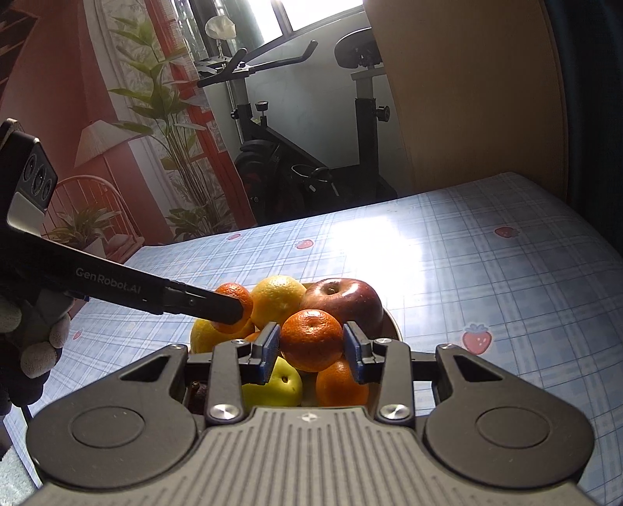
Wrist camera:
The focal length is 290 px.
Question: Please give distance of point column 444, row 201 from point column 117, row 103. (in m) Roughly is fine. Format: JSON
Answer: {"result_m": 1.07}

Question: Please give distance of point column 500, row 279 from point column 154, row 205. (in m) Roughly is fine. Format: JSON
Answer: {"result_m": 1.08}

Question: Please give distance of point column 281, row 219 from point column 203, row 185. (in m) Roughly is fine. Format: JSON
Answer: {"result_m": 0.40}

Question: Does the camera see point column 500, row 279 at a greater distance than point column 345, row 192? Format: JSON
Answer: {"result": false}

Question: Who's closer to the camera, point column 444, row 201 or point column 117, row 103? Format: JSON
Answer: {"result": "point column 444, row 201"}

Question: How far away does point column 281, row 219 sit from the point where this was shot? (in m) Roughly is fine. Format: JSON
Answer: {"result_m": 1.35}

Question: Estimate how far from the lens point column 203, row 185 is. (in m) Roughly is fine. Format: JSON
Answer: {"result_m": 1.11}

Question: Depth estimate for point column 154, row 205, please. (in m) Roughly is fine. Format: JSON
Answer: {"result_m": 0.97}

